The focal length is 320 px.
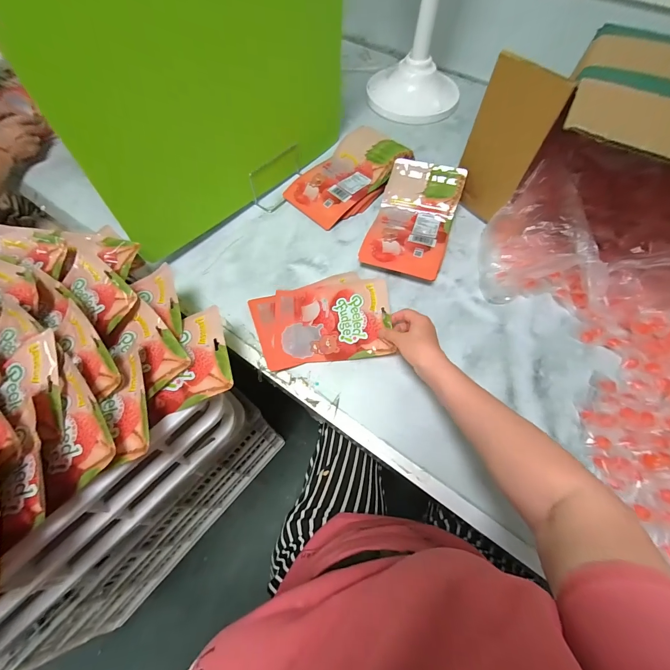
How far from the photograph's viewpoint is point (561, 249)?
575 millimetres

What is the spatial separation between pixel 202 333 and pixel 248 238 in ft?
1.041

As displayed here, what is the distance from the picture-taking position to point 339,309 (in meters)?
0.607

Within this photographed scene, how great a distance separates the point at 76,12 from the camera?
1.232 feet

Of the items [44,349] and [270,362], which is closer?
[44,349]

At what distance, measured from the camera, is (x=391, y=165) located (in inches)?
28.76

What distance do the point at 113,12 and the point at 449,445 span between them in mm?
750

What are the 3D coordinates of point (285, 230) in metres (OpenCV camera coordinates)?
(-0.112, -0.237, 0.723)

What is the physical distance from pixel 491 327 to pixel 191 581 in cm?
107.3

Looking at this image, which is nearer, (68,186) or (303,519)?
(303,519)

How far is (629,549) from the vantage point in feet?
0.796

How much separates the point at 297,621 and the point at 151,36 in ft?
2.370

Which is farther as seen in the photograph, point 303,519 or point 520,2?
point 520,2

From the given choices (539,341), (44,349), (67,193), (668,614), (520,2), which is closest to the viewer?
(668,614)

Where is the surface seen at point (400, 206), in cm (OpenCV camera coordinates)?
(14.8, -29.0, 71.7)

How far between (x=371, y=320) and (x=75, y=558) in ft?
1.829

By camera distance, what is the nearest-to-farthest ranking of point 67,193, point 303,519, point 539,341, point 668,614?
point 668,614 < point 303,519 < point 539,341 < point 67,193

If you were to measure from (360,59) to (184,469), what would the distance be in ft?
4.173

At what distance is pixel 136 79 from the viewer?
0.456 m

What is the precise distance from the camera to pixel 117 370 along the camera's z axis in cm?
42.2

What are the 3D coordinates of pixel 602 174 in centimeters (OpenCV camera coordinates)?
(53.5, -32.1, 63.5)

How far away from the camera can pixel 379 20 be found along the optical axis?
107.5 centimetres

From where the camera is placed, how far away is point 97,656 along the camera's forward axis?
34.27 inches
